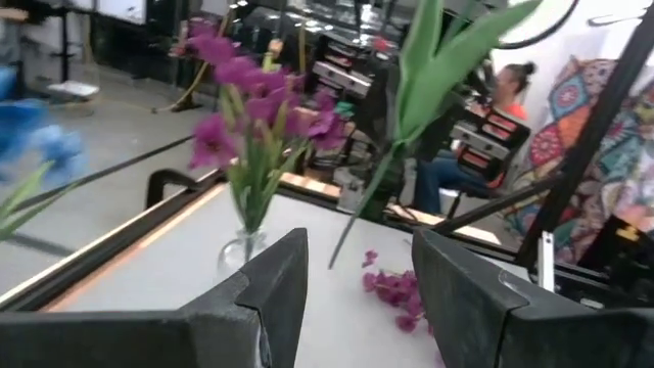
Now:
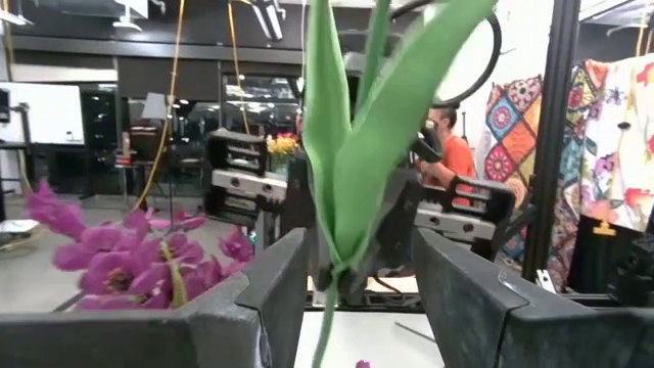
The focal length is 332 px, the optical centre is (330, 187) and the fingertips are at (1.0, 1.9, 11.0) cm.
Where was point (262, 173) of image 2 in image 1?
[349, 71]
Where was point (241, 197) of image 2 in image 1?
[329, 86]
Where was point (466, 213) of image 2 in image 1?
[491, 137]
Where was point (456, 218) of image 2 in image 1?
[482, 138]
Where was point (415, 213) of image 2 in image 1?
[453, 127]
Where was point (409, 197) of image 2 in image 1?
[453, 114]
